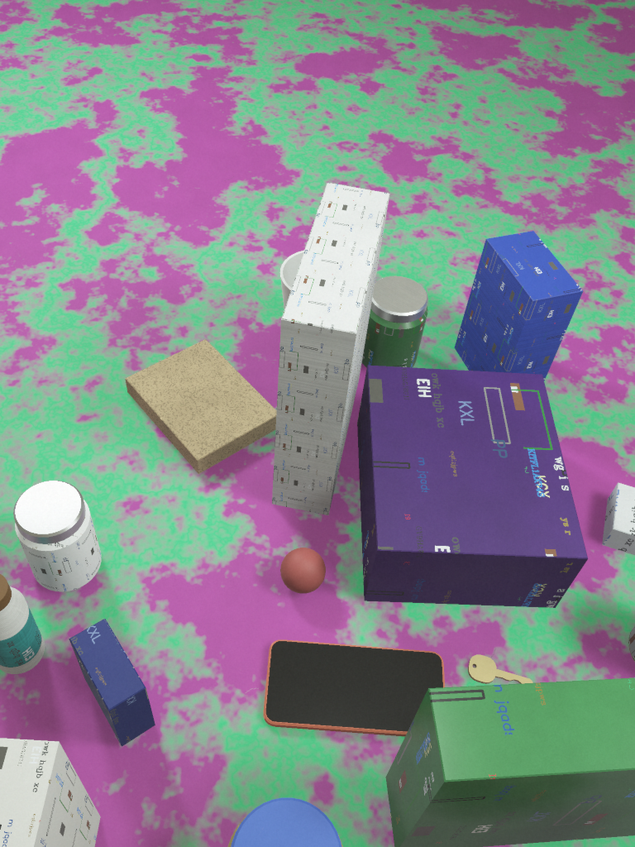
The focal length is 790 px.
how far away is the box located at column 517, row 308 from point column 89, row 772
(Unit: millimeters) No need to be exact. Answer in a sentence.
My estimate is 593 mm.
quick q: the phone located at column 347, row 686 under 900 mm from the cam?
yep
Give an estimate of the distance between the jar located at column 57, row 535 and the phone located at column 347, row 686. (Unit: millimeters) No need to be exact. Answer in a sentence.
That's roughly 282 mm.
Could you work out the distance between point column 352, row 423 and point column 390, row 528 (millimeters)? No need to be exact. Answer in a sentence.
My estimate is 221 mm.
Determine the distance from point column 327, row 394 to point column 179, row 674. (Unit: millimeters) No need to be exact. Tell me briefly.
Estimated: 278 mm.
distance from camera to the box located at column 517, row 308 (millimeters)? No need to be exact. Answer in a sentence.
I'd say 822 mm.
